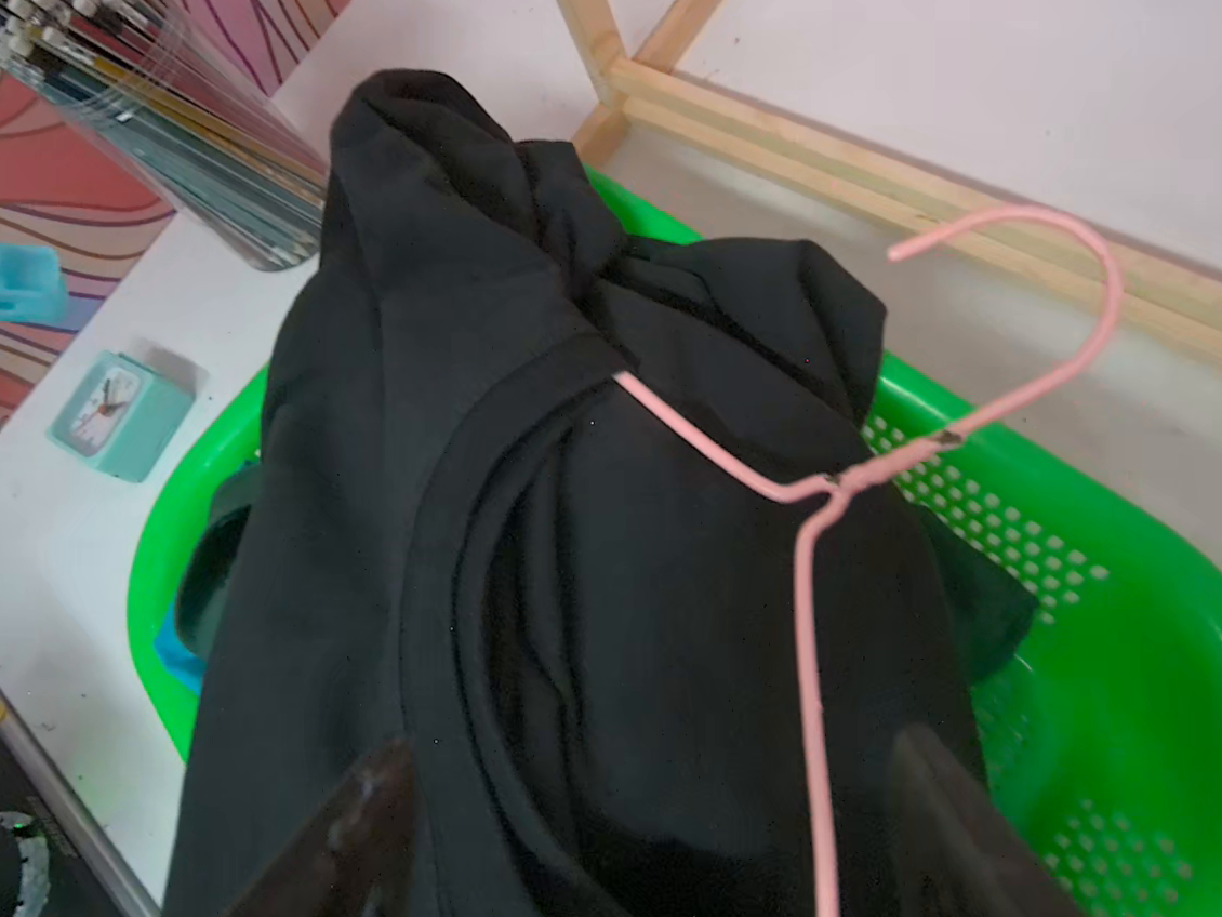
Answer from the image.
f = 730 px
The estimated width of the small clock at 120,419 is 6.8 centimetres.
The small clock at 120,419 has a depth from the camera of 43.5 centimetres.
